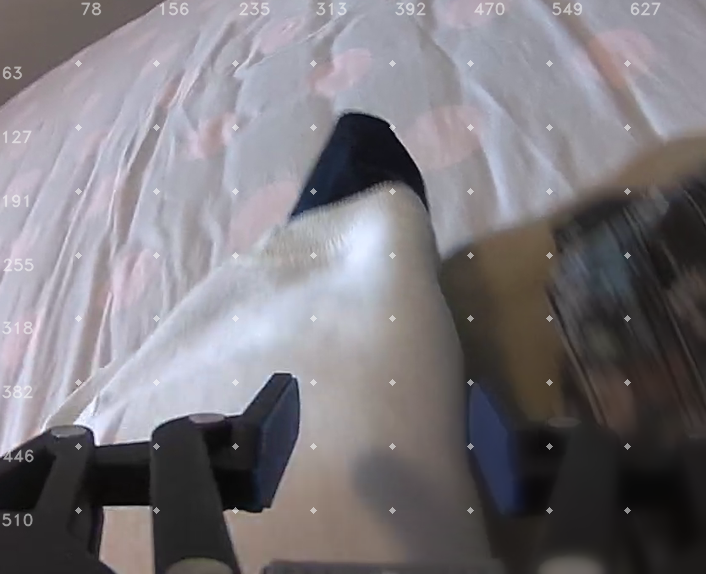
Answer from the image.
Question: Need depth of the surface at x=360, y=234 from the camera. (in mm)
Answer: From where the picture was taken, the surface at x=360, y=234 is about 245 millimeters away.

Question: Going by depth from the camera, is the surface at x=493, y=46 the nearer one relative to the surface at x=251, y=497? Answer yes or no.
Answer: no

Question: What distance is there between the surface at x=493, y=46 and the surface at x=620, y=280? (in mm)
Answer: A straight line from the surface at x=493, y=46 to the surface at x=620, y=280 would be 369 millimeters long.

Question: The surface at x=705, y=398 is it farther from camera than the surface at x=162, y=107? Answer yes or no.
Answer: no

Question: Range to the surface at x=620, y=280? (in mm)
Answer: The surface at x=620, y=280 sits 195 millimeters from the camera.

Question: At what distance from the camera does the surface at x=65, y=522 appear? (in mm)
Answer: In this image, the depth of the surface at x=65, y=522 is roughly 67 millimeters.

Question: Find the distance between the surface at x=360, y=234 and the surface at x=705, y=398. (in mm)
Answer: The distance separating the surface at x=360, y=234 and the surface at x=705, y=398 is roughly 140 millimeters.

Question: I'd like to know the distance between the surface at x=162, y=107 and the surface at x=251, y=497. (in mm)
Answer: Going straight from the surface at x=162, y=107 to the surface at x=251, y=497 covers 735 millimeters.

